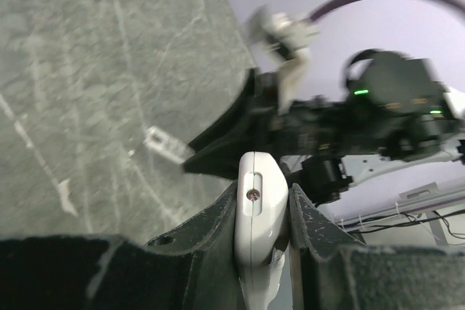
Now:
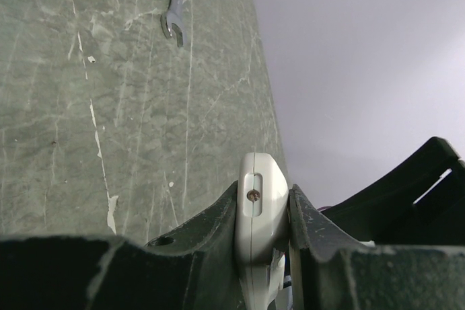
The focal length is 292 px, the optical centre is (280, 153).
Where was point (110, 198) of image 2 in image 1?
[59, 184]
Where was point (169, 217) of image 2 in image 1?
[138, 184]
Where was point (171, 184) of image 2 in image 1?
[131, 152]
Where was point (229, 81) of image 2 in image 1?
[178, 24]
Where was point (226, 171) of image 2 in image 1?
[197, 123]
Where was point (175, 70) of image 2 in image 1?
[100, 30]
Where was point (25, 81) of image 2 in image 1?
out of view
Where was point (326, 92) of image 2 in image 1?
[297, 8]
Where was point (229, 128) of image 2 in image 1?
[191, 77]
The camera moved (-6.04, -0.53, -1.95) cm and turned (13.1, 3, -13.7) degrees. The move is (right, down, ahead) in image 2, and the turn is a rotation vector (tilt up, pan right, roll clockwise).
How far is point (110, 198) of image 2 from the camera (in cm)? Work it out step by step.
Same point in image 1: (59, 184)
Lens distortion: small
With the camera's turn undone = (59, 184) rotated by (-13.1, -3, 13.7) degrees = (17, 196)
Disparity in x = 17 - 110 = -93 px
Pixels from centre = 17 - 280 = -263 px
Depth = (focal length * move right - pixels from centre * move ahead) / disparity = (292 * (-6.04) - (-263) * (-1.95)) / (-93) = (-1763.68 - 512.85) / (-93) = -2276.53 / (-93) = 24.5 cm
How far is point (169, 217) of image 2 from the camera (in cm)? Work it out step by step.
Same point in image 1: (138, 184)
Lens distortion: small
With the camera's turn undone = (138, 184) rotated by (-13.1, -3, 13.7) degrees = (101, 216)
Disparity in x = 101 - 169 = -68 px
Pixels from centre = 101 - 280 = -179 px
Depth = (focal length * move right - pixels from centre * move ahead) / disparity = (292 * (-6.04) - (-179) * (-1.95)) / (-68) = (-1763.68 - 349.05) / (-68) = -2112.73 / (-68) = 31.1 cm
